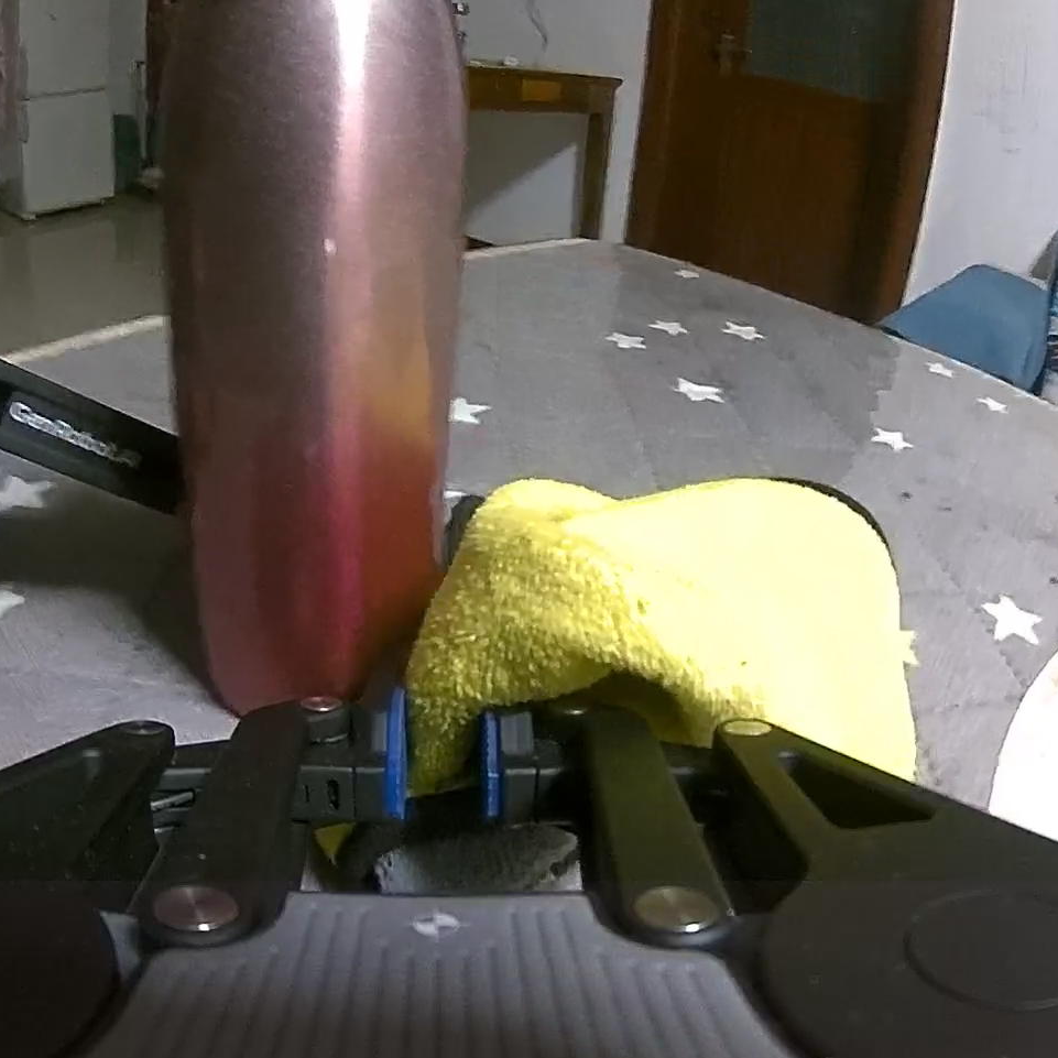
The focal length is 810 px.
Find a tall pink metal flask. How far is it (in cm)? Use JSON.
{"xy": [315, 79], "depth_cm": 12.6}
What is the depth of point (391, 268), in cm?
14.3
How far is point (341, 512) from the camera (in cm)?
15.8
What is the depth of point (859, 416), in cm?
37.0
